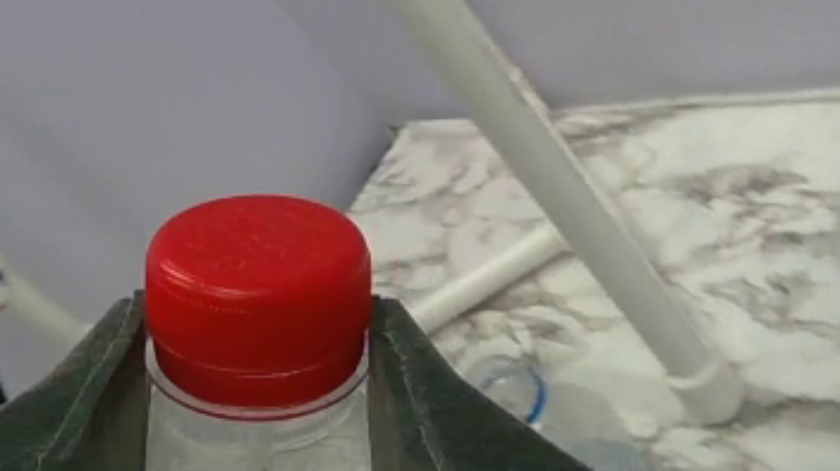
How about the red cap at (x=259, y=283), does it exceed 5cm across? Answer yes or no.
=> No.
